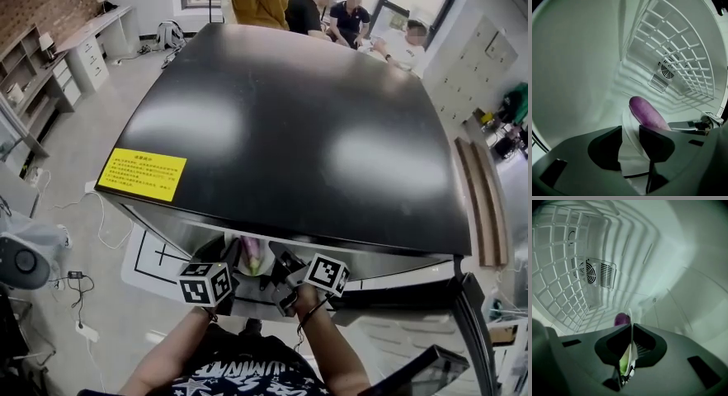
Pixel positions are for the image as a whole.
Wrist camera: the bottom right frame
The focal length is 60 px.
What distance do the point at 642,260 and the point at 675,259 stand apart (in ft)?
0.30

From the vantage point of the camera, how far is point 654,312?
166mm

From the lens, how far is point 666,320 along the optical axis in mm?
110

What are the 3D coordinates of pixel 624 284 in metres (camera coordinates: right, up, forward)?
(-0.018, 0.049, 0.200)

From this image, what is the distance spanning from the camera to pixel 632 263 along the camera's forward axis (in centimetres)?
14.9

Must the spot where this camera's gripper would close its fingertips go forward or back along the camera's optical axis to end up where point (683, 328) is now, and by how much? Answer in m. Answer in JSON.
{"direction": "back", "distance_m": 0.042}

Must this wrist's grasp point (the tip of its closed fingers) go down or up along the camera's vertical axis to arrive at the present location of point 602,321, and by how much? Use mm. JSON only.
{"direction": "down", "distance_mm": 60}

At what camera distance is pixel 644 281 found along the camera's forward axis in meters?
0.18

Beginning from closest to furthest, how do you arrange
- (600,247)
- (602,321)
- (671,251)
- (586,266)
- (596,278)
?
(671,251) < (600,247) < (586,266) < (596,278) < (602,321)

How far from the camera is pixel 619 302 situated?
0.876 feet

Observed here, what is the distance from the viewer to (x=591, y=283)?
7.93 inches

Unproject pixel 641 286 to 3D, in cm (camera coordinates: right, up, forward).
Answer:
(3.9, 4.0, 19.7)

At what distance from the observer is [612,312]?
11.99 inches

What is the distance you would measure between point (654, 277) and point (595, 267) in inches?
7.51

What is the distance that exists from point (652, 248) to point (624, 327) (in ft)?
0.62

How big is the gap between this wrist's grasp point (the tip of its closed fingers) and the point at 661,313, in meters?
0.08

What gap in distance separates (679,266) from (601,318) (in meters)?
0.36

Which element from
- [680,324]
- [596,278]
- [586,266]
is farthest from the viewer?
[596,278]

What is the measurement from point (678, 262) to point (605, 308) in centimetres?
36.1

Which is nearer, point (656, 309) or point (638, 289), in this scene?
point (656, 309)

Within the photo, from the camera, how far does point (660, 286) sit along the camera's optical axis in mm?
172

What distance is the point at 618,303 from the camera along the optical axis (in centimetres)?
27.3

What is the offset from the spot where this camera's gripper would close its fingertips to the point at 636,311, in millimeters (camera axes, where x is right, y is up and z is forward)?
(32, -16, 180)

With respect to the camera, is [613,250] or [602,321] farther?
[602,321]

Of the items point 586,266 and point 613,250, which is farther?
point 586,266

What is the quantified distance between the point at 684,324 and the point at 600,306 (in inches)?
13.55

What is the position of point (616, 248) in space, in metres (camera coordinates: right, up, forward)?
(-0.039, 0.132, 0.125)
